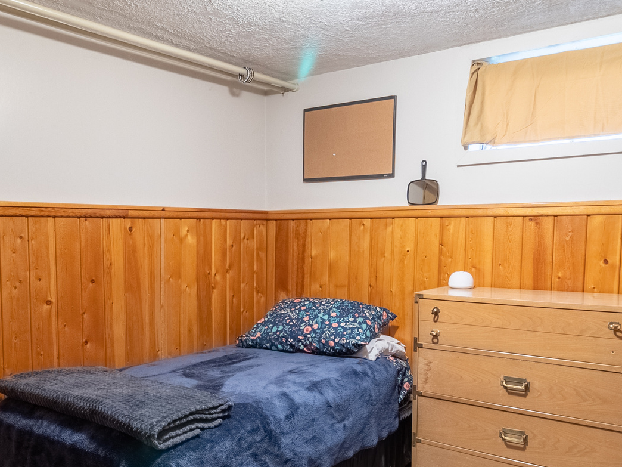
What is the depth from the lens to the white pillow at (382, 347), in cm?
294.3
